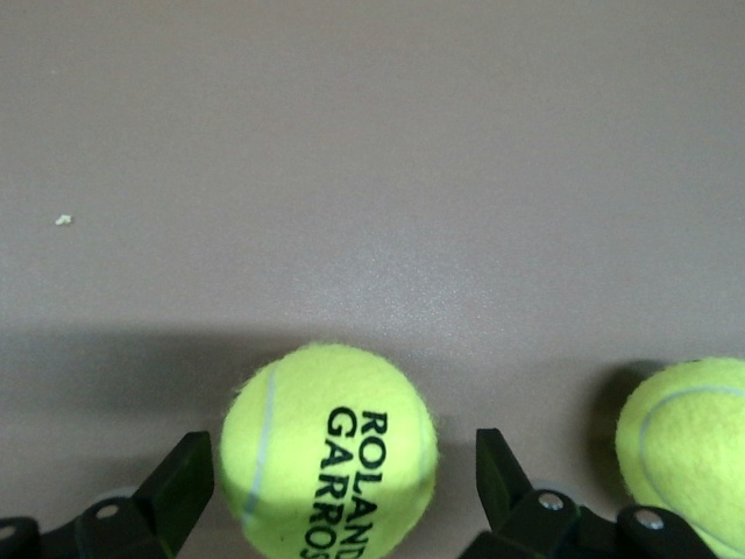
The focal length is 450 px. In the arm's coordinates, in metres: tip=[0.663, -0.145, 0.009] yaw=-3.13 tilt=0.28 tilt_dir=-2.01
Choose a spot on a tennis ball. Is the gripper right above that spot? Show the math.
Tennis ball: at (330, 441)
Spot straight below the gripper: (345, 445)
Gap right in the picture ~ -0.007 m
Gap up in the picture ~ 0.010 m
Picture right, in the arm's axes = (cos(yaw), sin(yaw)) = (cos(-3.13), sin(-3.13)) = (-1.000, -0.012)
Picture up, in the arm's axes = (-sin(yaw), cos(yaw)) = (0.012, -1.000)
Move = gap right * picture right + gap up * picture up = -0.007 * (-1.000, -0.012) + 0.010 * (0.012, -1.000) = (0.007, -0.010) m
New position = tip + move = (0.663, -0.145) + (0.007, -0.010) = (0.670, -0.155) m
Distance to move = sqrt(0.007**2 + (-0.010)**2) = 0.012 m
Lined up (within 0.02 m)? 0.012 < 0.02, so yes
